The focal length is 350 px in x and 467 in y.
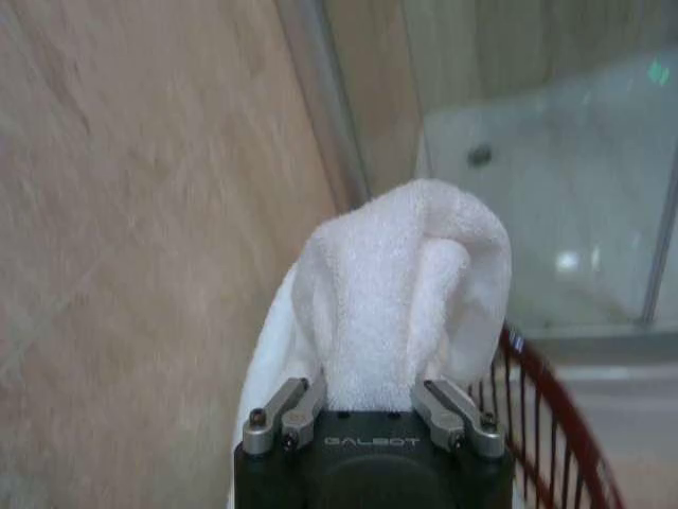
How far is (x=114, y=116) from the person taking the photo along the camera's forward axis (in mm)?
186

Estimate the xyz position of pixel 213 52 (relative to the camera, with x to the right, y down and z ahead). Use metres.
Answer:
(-0.094, -0.114, 0.256)

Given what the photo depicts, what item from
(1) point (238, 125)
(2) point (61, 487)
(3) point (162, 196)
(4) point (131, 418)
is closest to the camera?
(2) point (61, 487)

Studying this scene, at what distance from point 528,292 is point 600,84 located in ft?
0.720

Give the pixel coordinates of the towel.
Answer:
[408, 287]

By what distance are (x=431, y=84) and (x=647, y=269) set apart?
12.86 inches

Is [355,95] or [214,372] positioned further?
[355,95]

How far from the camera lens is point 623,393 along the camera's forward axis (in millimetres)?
504

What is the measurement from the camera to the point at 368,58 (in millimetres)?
395

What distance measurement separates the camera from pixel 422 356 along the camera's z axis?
0.513 ft

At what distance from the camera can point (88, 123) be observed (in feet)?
0.566

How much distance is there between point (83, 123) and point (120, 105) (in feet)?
0.075

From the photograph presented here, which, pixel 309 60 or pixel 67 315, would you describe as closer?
pixel 67 315

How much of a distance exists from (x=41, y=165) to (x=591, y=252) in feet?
1.770

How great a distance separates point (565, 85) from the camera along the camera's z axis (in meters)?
0.370

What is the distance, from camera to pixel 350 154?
425 millimetres

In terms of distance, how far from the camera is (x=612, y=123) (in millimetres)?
369

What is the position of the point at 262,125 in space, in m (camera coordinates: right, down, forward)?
(-0.070, -0.089, 0.308)
